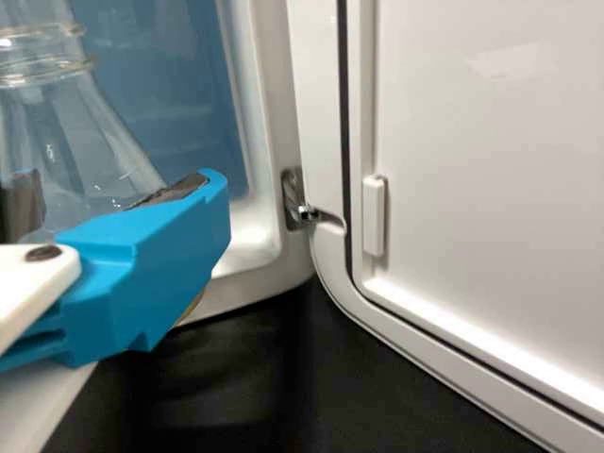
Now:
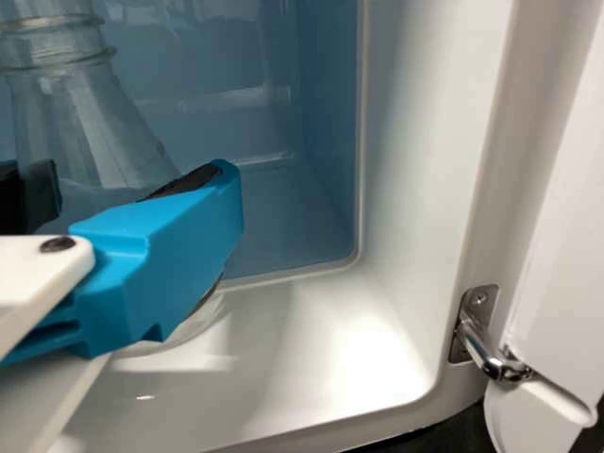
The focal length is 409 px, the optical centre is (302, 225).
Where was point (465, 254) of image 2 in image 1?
[277, 146]
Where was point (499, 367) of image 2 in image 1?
[303, 213]
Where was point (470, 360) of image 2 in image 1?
[302, 227]
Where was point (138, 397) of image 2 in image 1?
hidden
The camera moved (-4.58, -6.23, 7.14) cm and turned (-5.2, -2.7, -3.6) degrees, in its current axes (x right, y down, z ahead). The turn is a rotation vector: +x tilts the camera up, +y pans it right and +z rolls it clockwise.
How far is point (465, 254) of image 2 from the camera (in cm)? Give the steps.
In image 1: (277, 146)
Lens distortion: small
With the camera's turn undone = (277, 146) rotated by (5.2, 2.7, 3.6) degrees = (302, 106)
Shift in x = 302 − 465 = -163 px
Pixels from centre = 302 − 302 = 0 px
Depth = (focal length × move right − pixels from centre × move ahead) ÷ shift = (409 × (-4.58) − 0 × 7.14) ÷ (-163) = (-1873.22 − 0) ÷ (-163) = -1873.22 ÷ (-163) = 11.5 cm
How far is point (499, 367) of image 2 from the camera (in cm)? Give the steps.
In image 1: (303, 213)
Lens distortion: small
With the camera's turn undone = (303, 213) rotated by (5.2, 2.7, 3.6) degrees = (324, 176)
Shift in y = 176 − 367 = -191 px
Pixels from centre = 176 − 225 = -49 px
Depth = (focal length × move down − pixels from centre × move ahead) ÷ shift = (409 × (-6.23) − (-49) × 7.14) ÷ (-191) = (-2548.07 − (-349.86)) ÷ (-191) = -2198.21 ÷ (-191) = 11.5 cm
